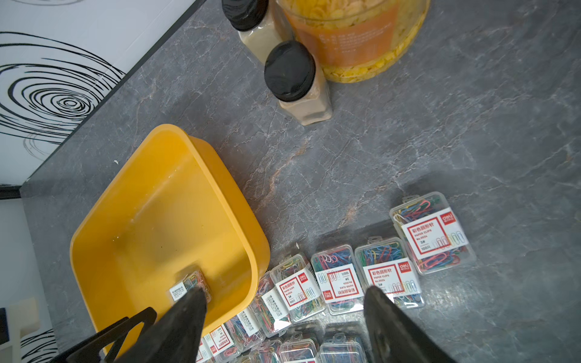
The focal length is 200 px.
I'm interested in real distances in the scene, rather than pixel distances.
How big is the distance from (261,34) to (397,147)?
0.185 meters

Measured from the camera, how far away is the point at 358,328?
25.8cm

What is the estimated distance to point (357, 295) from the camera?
0.757 ft

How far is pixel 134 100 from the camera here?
39.5 cm

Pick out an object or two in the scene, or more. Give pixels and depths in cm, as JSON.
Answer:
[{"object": "jar", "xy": [356, 41], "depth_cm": 16.5}]

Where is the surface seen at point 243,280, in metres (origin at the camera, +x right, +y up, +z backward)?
(-0.063, -0.141, -0.308)

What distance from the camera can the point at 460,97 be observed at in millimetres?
209

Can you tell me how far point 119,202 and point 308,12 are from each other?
15.37 inches

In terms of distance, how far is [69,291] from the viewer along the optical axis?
20.34 inches

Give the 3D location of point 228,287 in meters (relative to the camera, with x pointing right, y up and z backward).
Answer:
(-0.090, -0.158, -0.324)

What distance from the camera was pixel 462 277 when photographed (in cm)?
21.5

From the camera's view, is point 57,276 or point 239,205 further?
point 57,276

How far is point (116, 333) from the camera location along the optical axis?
0.219m

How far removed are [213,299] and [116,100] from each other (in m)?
0.413

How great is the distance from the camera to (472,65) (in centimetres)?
20.4

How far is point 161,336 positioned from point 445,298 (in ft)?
0.906

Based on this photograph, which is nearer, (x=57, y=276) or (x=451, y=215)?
(x=451, y=215)

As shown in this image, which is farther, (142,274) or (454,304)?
(142,274)
